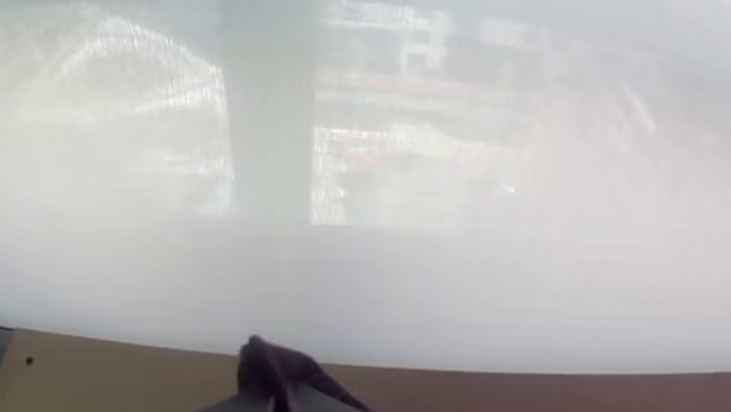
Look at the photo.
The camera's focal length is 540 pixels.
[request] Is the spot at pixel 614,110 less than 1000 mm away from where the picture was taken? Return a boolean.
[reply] true
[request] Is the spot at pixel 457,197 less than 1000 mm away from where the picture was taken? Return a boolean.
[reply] true
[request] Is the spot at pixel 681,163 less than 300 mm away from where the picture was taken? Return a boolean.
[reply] false
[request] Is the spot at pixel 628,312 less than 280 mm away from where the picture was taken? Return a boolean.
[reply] false
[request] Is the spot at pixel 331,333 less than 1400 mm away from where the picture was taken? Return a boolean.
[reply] true
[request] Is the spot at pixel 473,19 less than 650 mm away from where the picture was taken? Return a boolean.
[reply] true
